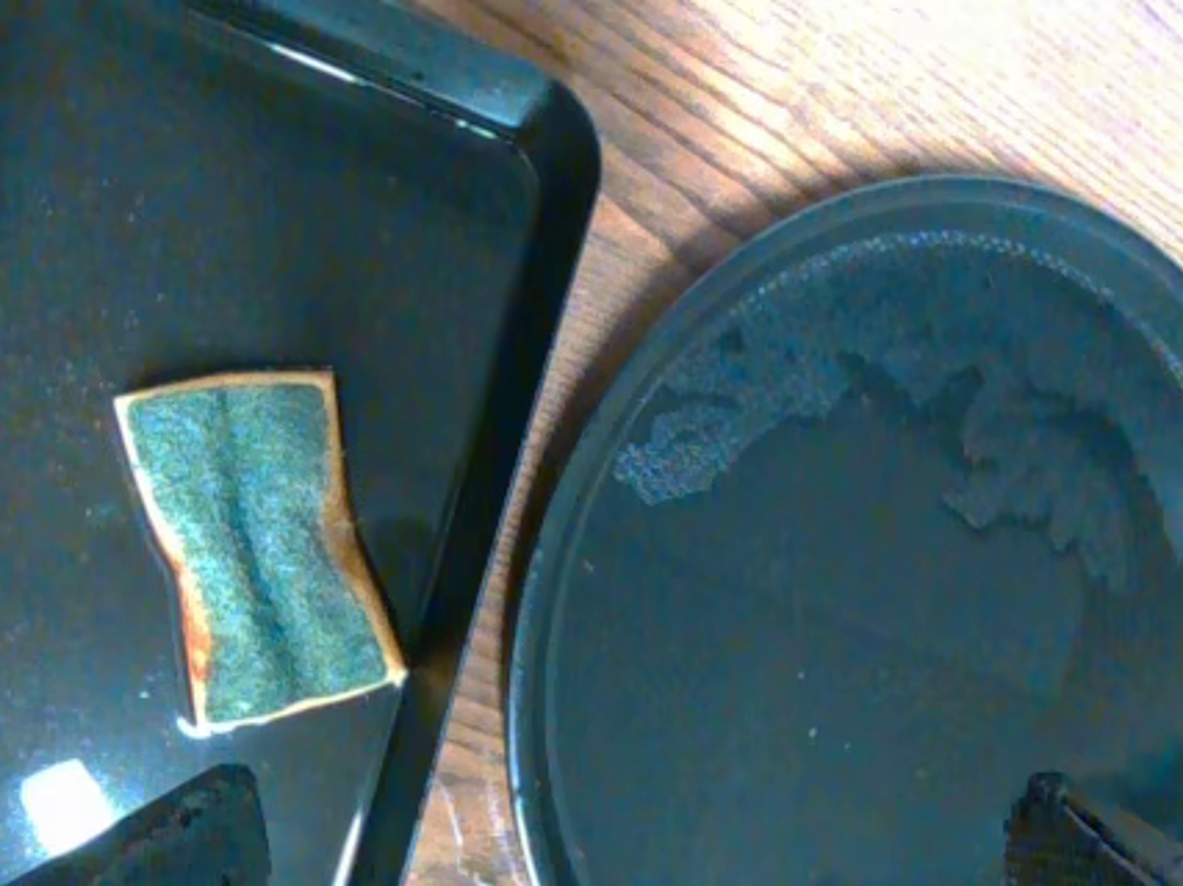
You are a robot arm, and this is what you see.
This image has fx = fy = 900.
<question>the green sponge at (234, 433) how wide
I need it in cm.</question>
<answer>4.8</answer>
<question>Of the two, the green sponge at (234, 433) and the round tray at (918, 571), which is closest to the camera?</question>
<answer>green sponge</answer>
<question>I need the actual distance from the green sponge at (234, 433) to the small rectangular black tray at (162, 192), not the on-screen one. I need it in cm.</question>
<answer>7.2</answer>
<question>The green sponge at (234, 433) length (cm)?</question>
<answer>9.3</answer>
